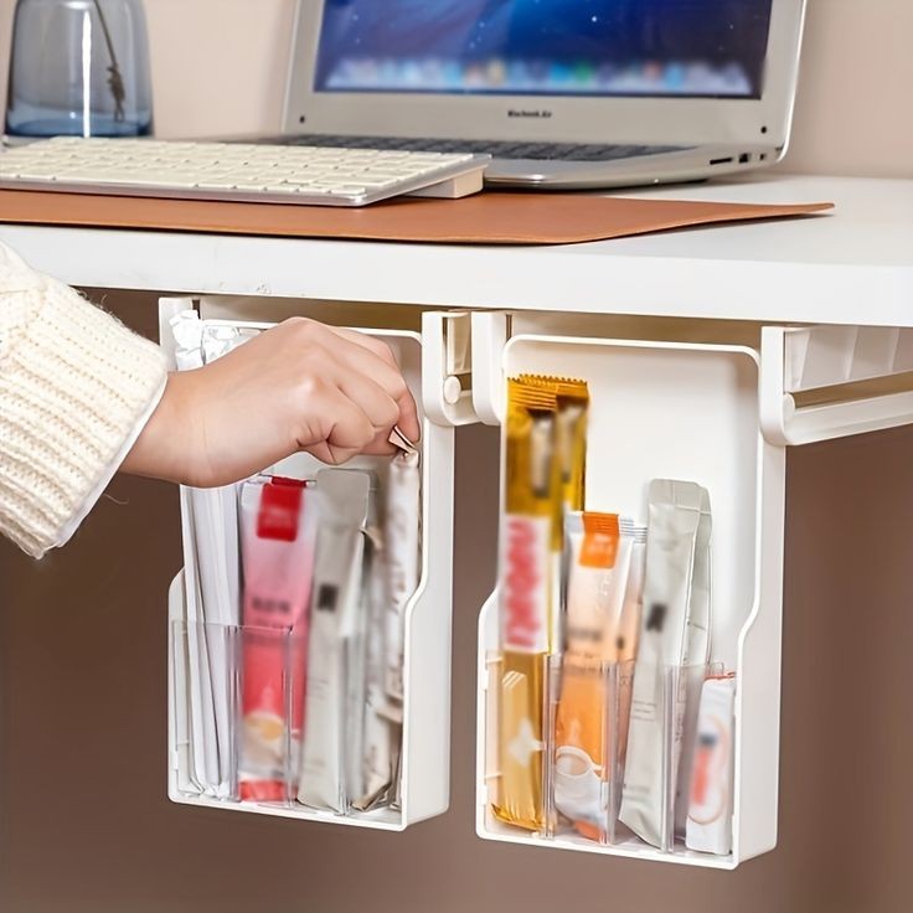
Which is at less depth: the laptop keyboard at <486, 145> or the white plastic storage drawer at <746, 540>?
the white plastic storage drawer
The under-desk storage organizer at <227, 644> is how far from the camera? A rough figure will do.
115 centimeters
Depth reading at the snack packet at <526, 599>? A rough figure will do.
110 centimeters
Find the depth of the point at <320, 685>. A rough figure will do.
114 centimeters
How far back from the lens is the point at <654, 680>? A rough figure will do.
108 centimeters
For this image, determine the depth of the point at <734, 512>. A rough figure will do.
108 centimeters
